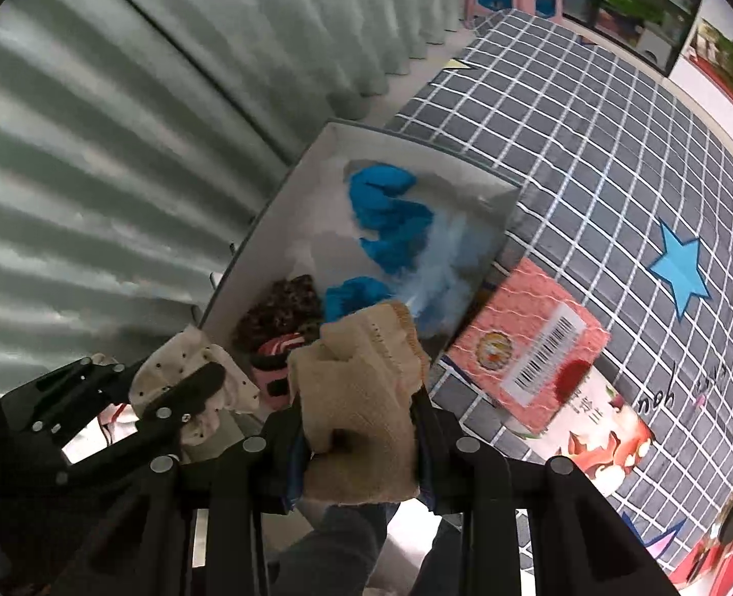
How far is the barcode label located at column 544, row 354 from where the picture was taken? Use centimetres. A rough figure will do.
The distance between the lens and the barcode label located at column 544, row 354 is 15 centimetres.

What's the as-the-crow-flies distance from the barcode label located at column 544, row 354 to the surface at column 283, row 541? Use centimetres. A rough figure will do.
Measured in 3D, the distance from the barcode label located at column 544, row 354 to the surface at column 283, row 541 is 78 centimetres.

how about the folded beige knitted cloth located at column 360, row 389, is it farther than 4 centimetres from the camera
Yes

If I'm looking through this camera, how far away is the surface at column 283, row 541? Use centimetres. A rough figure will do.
The z-distance from the camera to the surface at column 283, row 541 is 59 centimetres.

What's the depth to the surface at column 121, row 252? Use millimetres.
From where the picture was taken, the surface at column 121, row 252 is about 628 millimetres away.

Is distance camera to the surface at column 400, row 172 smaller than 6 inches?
No

